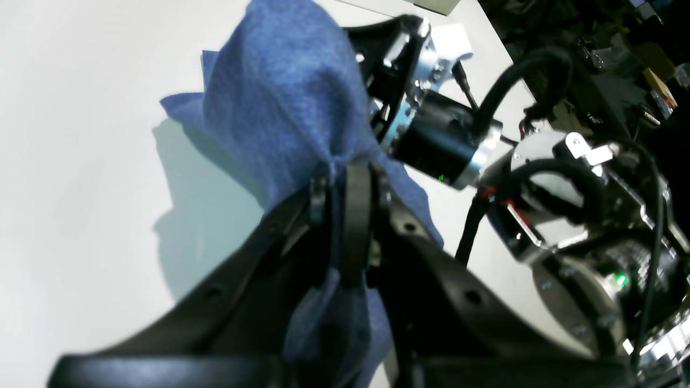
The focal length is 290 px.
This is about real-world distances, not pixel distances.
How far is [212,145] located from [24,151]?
0.137m

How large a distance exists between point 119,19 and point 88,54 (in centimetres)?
6.4

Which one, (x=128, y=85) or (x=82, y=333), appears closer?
(x=82, y=333)

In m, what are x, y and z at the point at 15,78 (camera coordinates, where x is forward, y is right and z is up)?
(0.242, -0.286, 0.101)

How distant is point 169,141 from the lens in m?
0.277

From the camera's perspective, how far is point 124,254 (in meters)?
0.224

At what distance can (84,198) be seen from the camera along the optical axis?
22.9cm

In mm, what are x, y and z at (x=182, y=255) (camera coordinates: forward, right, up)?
(240, -139, -48)

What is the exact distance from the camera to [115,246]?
224 millimetres

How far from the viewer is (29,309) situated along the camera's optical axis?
0.621 feet

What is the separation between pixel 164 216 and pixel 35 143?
0.372 feet

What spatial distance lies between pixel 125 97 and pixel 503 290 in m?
0.467

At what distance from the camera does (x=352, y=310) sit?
0.103 m

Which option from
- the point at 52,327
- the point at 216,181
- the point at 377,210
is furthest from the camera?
the point at 216,181

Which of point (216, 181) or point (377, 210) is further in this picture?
point (216, 181)

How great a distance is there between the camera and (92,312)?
0.202 meters

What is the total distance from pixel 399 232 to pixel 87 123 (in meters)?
0.307

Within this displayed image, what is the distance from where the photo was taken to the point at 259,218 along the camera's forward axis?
0.280m

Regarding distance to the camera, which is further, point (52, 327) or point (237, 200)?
point (237, 200)

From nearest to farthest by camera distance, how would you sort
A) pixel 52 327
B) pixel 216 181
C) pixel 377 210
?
pixel 377 210
pixel 52 327
pixel 216 181

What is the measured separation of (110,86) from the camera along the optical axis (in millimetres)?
277

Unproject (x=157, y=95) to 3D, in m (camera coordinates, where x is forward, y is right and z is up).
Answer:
(0.294, -0.196, 0.103)

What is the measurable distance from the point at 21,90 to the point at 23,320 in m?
0.191
